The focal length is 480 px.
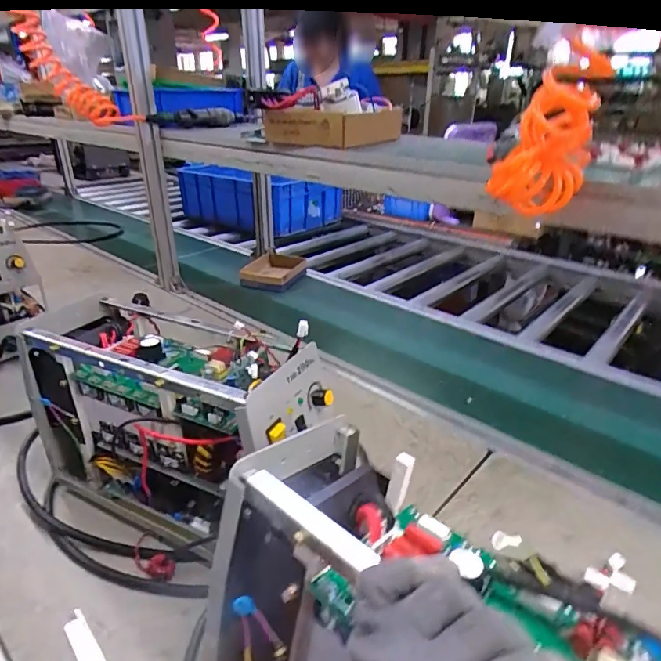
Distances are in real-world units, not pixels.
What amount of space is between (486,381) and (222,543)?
0.731m

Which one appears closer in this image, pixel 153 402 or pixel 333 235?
pixel 153 402

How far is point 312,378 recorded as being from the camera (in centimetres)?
52.0

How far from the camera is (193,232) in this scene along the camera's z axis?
74.87 inches

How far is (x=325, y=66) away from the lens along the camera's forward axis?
2.031 metres

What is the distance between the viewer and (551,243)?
237.1 centimetres

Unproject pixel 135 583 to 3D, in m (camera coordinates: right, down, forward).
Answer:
(-0.214, 0.277, 0.522)

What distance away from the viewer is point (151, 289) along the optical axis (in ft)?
4.334

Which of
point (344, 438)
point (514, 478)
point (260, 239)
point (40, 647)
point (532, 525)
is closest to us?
point (344, 438)

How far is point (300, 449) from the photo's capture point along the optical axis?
1.230 ft

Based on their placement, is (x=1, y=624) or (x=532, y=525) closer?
(x=1, y=624)

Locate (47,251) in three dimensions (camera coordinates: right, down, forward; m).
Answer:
(-0.999, -0.278, 1.676)

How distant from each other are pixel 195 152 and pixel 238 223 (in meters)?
0.997

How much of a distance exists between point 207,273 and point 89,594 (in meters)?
0.998

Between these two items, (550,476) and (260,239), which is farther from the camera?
(260,239)

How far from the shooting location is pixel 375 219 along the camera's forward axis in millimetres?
2100

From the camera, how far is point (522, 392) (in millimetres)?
909

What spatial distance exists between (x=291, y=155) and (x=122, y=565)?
0.699 m

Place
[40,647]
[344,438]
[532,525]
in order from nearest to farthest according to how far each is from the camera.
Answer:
[344,438] < [40,647] < [532,525]

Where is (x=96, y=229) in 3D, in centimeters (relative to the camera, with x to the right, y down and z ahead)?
(-89.0, -38.3, 180.9)

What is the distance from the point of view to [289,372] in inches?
18.85

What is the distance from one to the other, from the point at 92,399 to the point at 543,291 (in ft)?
5.482

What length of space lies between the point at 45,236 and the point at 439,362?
1553 mm
